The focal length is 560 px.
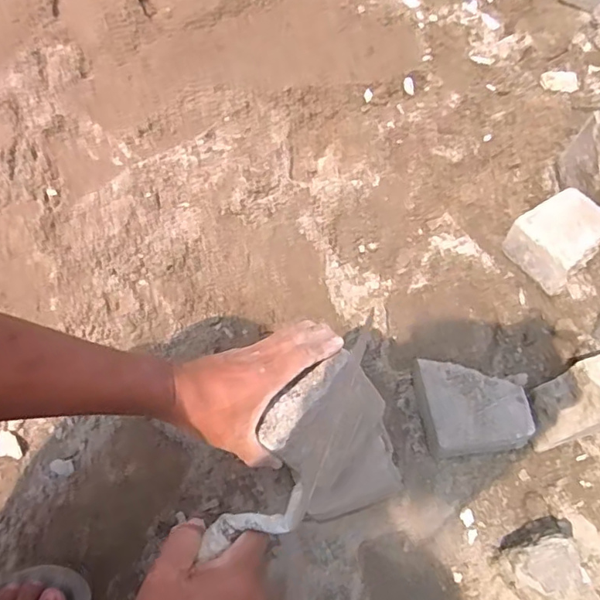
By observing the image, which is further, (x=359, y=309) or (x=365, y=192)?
(x=365, y=192)

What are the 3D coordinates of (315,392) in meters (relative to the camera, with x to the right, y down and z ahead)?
(0.013, 0.078, 0.466)

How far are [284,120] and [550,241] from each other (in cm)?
40.4

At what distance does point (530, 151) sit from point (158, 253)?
531mm

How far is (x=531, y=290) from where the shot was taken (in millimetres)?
700

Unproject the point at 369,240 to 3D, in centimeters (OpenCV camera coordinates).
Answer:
(9.3, -7.8, 74.5)

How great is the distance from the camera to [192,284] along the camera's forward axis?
719 millimetres

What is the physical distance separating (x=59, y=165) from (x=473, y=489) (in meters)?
0.671

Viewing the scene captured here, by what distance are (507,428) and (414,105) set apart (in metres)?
0.501

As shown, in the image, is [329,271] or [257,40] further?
[257,40]

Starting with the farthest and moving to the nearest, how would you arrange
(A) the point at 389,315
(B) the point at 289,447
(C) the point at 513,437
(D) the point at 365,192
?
(D) the point at 365,192 > (A) the point at 389,315 > (C) the point at 513,437 > (B) the point at 289,447

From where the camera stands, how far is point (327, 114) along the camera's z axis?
2.751 feet

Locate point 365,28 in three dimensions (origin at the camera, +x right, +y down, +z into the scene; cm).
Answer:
(10.3, -42.4, 91.1)

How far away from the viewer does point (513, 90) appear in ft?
2.781

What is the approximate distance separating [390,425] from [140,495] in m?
0.295

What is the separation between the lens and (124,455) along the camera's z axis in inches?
24.61

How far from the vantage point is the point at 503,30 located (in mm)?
898

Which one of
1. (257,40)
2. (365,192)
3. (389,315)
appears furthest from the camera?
(257,40)

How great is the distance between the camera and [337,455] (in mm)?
507

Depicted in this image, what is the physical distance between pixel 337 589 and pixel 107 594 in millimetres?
246

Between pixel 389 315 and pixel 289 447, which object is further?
pixel 389 315

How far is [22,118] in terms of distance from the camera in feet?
2.681

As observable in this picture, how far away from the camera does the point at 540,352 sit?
0.666 meters
